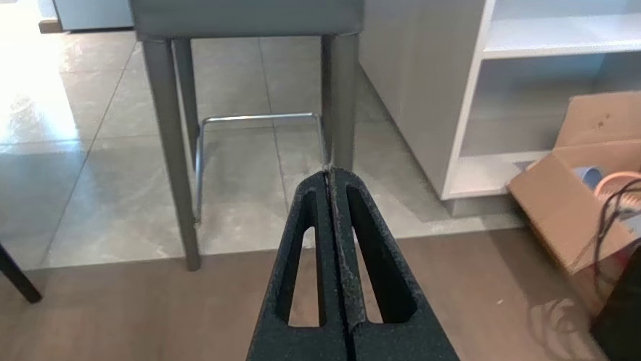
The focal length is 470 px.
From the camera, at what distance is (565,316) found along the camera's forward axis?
1.035 m

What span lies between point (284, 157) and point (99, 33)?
159.5 centimetres

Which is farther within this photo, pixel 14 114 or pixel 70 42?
pixel 70 42

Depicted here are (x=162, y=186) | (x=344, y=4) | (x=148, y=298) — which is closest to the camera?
(x=344, y=4)

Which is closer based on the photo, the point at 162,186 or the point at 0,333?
the point at 0,333

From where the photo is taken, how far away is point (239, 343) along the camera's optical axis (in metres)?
0.944

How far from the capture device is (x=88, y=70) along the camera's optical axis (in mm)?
2068

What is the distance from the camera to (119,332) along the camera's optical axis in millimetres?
958

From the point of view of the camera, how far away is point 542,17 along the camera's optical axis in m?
1.144

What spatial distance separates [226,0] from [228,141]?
85.1cm

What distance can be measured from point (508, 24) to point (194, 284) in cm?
93.5

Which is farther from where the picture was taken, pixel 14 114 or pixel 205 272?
pixel 14 114

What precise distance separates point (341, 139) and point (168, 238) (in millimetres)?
556

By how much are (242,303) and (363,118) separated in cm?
93.3

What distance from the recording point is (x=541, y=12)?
46.36 inches

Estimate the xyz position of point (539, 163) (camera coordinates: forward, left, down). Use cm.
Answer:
(113.5, -51.1, -3.8)

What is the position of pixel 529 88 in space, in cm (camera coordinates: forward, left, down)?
(145.9, -62.6, -27.6)

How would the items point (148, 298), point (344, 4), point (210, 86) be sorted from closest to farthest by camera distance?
point (344, 4), point (148, 298), point (210, 86)

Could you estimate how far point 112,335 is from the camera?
95.0cm

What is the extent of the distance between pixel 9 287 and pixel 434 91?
3.690 feet

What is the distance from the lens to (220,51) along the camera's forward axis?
2274mm

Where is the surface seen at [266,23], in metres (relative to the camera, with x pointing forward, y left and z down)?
(0.809, 0.095, -0.268)

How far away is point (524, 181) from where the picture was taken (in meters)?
1.142
